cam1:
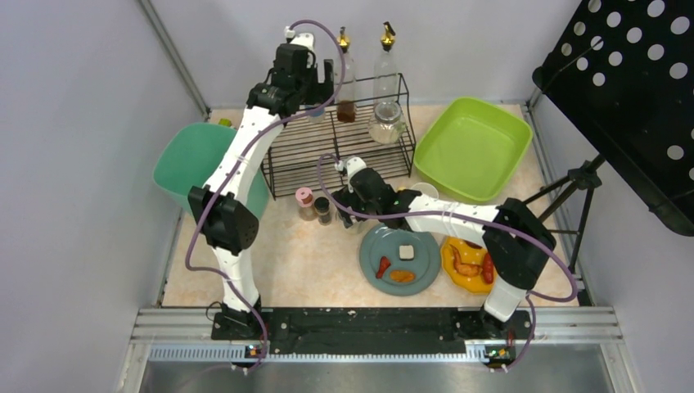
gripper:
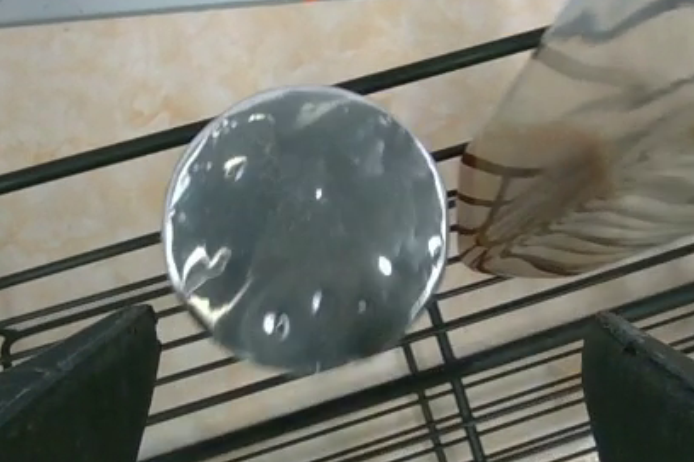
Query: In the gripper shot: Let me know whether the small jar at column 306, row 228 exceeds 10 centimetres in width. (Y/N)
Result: N
